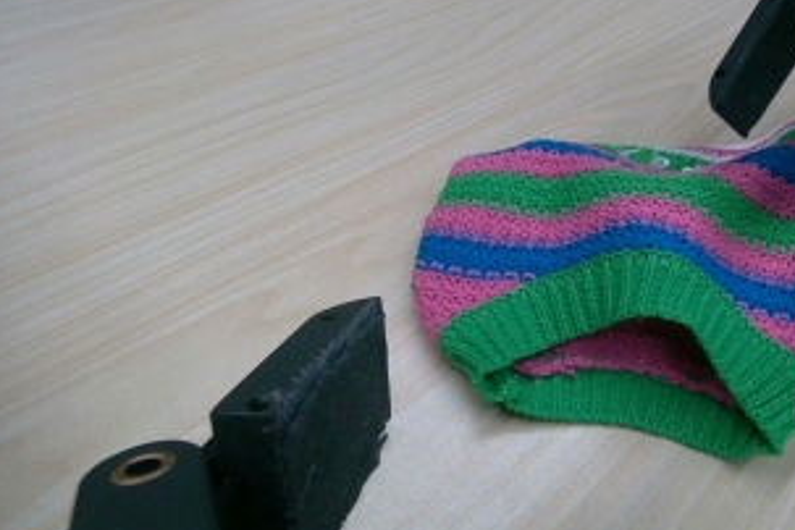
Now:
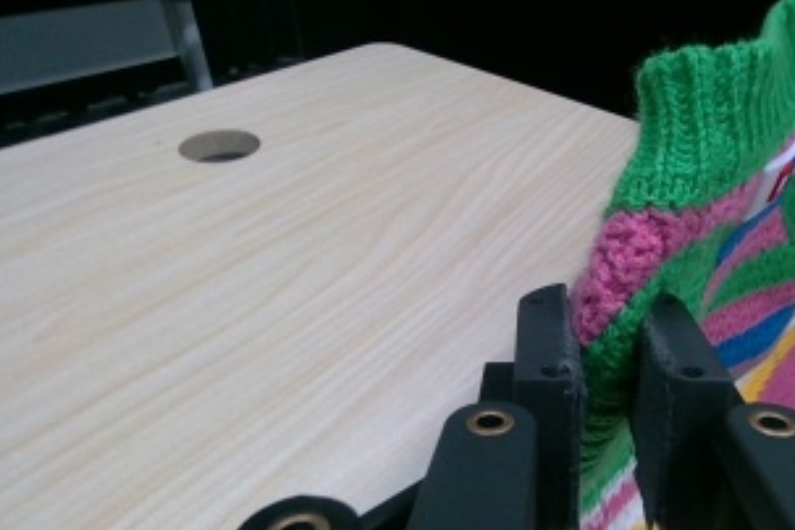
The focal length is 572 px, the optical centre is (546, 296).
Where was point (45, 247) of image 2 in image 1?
[204, 10]
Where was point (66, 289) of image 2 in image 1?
[219, 39]
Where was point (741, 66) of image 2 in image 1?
moved
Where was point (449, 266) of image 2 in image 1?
[540, 56]
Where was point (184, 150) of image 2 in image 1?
out of view
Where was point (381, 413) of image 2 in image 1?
[465, 146]
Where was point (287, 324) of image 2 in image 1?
[393, 79]
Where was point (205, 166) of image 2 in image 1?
out of view
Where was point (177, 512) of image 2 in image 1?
[297, 183]
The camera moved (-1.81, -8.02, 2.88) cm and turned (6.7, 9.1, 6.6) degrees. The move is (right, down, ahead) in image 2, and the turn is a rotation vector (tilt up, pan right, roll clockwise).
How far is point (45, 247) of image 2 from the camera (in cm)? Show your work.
In image 1: (204, 10)
Lens distortion: small
With the camera's turn undone = (204, 10) rotated by (-6.7, -9.1, -6.6) degrees = (58, 109)
Disparity in y = 109 - 247 = -138 px
Pixels from centre = 109 - 296 = -187 px
Depth = (focal length · move down - pixels from centre · move ahead) / disparity = (572 · (-8.02) - (-187) · 2.88) / (-138) = (-4587.44 - (-538.56)) / (-138) = -4048.88 / (-138) = 29.3 cm
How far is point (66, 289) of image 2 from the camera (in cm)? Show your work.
In image 1: (219, 39)
Lens distortion: small
With the camera's turn undone = (219, 39) rotated by (-6.7, -9.1, -6.6) degrees = (77, 138)
Disparity in y = 138 - 289 = -151 px
Pixels from centre = 138 - 296 = -158 px
Depth = (focal length · move down - pixels from centre · move ahead) / disparity = (572 · (-8.02) - (-158) · 2.88) / (-151) = (-4587.44 - (-455.04)) / (-151) = -4132.4 / (-151) = 27.4 cm
